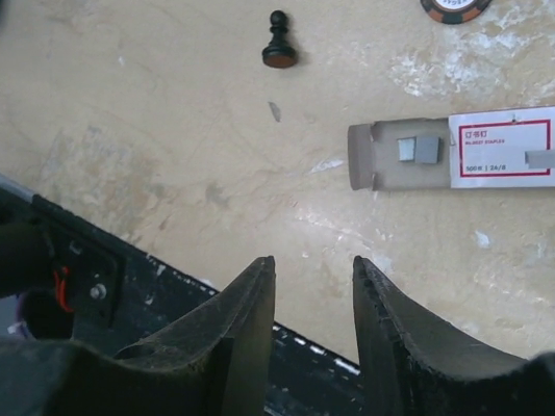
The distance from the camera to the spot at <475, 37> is 226 millimetres.
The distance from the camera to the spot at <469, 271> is 244 millimetres.
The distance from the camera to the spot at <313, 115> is 282 millimetres.
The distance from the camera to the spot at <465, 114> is 224 millimetres.
